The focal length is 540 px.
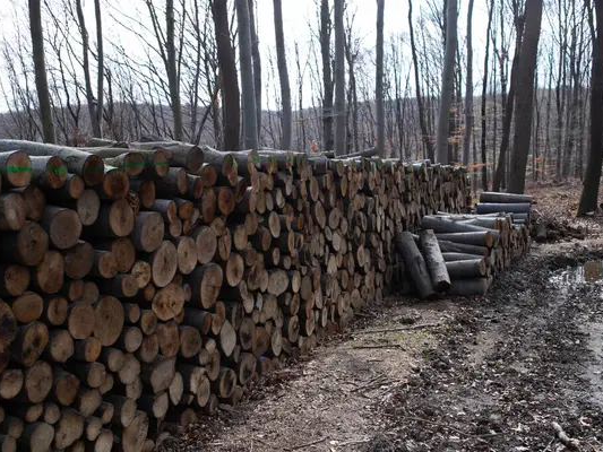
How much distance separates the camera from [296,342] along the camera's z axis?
5.39 metres

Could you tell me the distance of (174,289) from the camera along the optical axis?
376 centimetres

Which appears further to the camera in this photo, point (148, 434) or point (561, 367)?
point (561, 367)

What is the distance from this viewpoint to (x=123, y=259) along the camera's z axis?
329cm

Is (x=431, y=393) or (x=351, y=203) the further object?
(x=351, y=203)

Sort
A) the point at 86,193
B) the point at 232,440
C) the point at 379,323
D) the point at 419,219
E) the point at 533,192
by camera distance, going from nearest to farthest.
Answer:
the point at 86,193 → the point at 232,440 → the point at 379,323 → the point at 419,219 → the point at 533,192

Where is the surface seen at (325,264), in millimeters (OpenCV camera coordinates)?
(267, 438, 6104)

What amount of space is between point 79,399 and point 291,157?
3149 mm

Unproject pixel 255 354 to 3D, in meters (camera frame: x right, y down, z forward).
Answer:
(-0.40, 1.11, 4.68)

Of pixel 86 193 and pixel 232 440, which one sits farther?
pixel 232 440

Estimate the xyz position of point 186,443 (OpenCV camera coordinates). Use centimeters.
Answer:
(-78, 146, 365)

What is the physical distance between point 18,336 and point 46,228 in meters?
0.54

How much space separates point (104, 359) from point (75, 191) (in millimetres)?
1002

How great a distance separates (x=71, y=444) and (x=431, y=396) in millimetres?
2827

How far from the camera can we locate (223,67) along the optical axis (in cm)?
1043

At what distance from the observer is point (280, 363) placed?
509cm

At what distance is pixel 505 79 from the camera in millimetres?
26636

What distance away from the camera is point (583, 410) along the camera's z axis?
14.0 feet

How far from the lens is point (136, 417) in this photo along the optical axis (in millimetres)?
3360

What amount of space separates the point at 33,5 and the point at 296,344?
10515 mm

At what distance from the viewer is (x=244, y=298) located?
178 inches

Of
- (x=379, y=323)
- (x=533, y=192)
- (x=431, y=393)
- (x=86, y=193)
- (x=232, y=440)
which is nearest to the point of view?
(x=86, y=193)

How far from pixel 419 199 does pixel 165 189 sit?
6.37 meters
